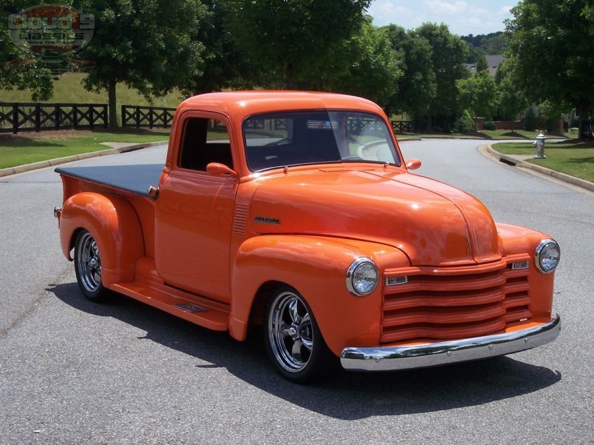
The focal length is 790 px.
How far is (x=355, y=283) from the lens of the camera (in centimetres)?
454

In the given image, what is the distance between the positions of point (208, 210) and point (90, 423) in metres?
2.00

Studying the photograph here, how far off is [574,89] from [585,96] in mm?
735

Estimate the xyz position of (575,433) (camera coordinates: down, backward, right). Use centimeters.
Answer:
(114, -427, 151)

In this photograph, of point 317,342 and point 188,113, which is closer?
point 317,342

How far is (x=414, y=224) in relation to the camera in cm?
485

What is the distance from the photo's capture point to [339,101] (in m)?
6.27

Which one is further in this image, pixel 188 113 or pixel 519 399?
pixel 188 113

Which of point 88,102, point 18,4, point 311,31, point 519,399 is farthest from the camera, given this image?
point 88,102

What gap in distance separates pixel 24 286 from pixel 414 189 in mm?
4389

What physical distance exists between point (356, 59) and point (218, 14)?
1217cm

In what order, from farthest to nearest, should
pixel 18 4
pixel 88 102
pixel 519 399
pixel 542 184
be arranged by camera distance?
pixel 88 102, pixel 18 4, pixel 542 184, pixel 519 399

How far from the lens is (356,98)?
6.52 metres

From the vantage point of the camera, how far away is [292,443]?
4113 millimetres

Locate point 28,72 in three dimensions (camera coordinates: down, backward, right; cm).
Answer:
(-527, -2781, -948)

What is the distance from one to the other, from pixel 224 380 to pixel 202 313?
835mm

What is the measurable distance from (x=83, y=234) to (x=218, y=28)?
1963 inches

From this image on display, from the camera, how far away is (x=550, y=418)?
4480 millimetres

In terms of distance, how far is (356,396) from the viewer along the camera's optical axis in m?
4.83

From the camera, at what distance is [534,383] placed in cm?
509

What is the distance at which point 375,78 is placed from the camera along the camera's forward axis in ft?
200

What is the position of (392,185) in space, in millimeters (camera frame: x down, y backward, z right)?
(-250, -5383, 650)
